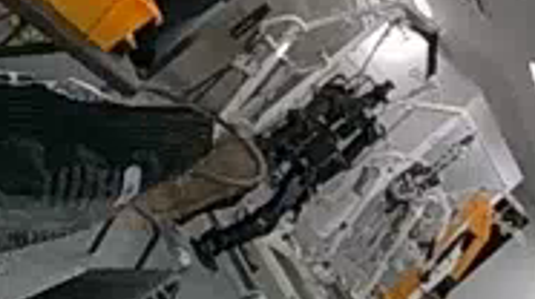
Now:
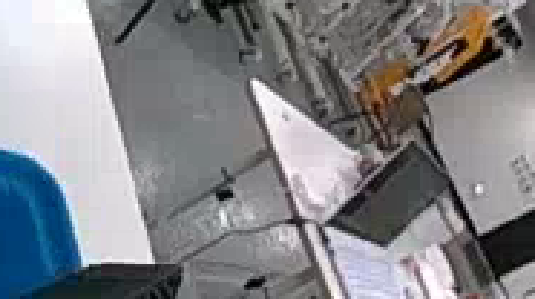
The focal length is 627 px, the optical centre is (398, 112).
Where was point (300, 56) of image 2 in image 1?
[306, 288]
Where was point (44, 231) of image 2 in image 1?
out of view
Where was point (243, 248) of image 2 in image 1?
out of view
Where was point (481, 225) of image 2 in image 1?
out of view
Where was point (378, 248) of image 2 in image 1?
out of view
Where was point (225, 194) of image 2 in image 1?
out of view
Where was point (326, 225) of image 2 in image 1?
out of view
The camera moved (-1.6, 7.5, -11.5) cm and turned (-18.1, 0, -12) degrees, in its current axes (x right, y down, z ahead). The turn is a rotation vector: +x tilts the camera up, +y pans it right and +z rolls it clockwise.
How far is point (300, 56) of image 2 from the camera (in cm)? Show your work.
Same point in image 1: (306, 288)
Lens distortion: small
Without the rotation = (306, 288) rotated by (18.1, 0, 12) degrees = (296, 65)
Shift in y = 65 − 56 = 9 px, too small to triangulate
Depth ≈ 482.4 cm
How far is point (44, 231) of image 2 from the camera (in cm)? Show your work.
Same point in image 1: out of view, so can't triangulate
Depth ≈ 32.1 cm
